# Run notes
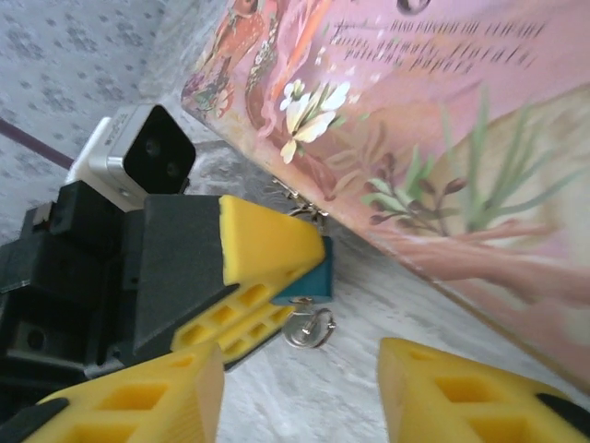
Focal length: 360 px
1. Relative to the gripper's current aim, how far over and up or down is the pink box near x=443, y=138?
I'd say 1.4 in to the right and 2.0 in up.
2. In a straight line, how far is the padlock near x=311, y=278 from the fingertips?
About 1.6 in straight-line.
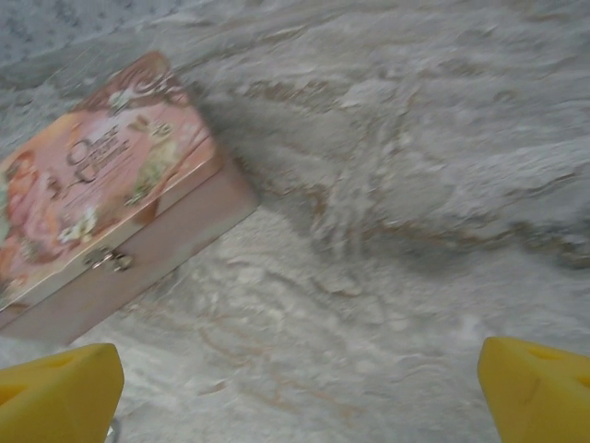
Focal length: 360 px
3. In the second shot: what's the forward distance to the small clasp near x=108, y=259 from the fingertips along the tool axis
I'd say 6.7 in.
